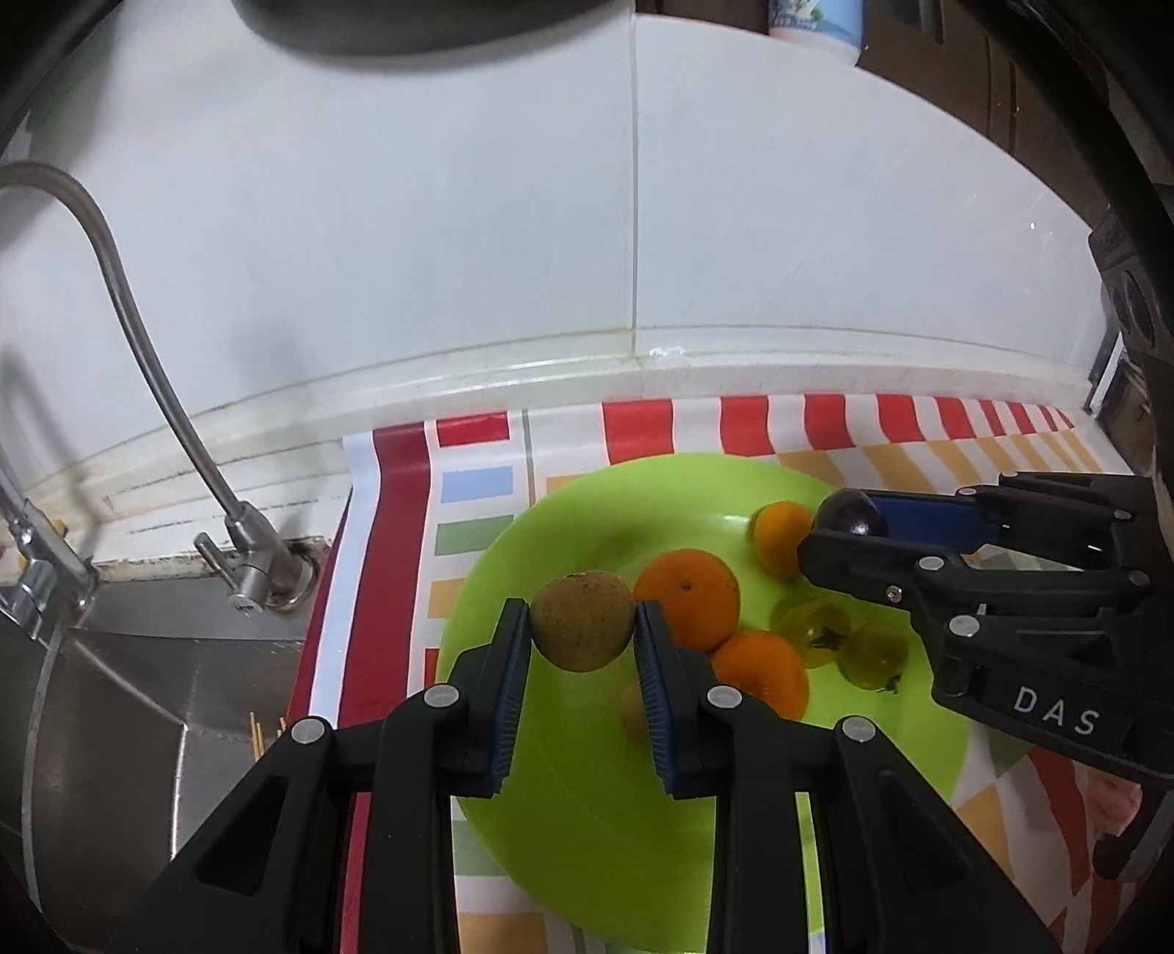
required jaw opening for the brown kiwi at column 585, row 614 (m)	0.03
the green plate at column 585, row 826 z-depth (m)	0.12
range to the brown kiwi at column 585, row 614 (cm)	11
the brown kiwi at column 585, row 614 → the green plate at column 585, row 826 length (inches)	3
